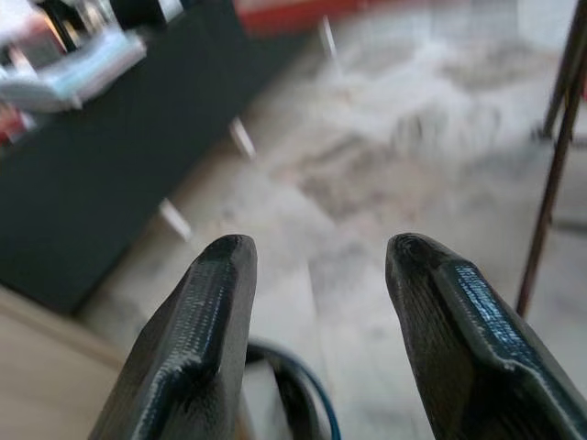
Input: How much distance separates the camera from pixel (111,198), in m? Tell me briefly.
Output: 0.897 metres, roughly.
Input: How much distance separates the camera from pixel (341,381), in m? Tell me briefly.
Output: 0.793 metres, roughly.
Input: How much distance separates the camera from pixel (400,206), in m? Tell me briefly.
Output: 1.029 metres, roughly.
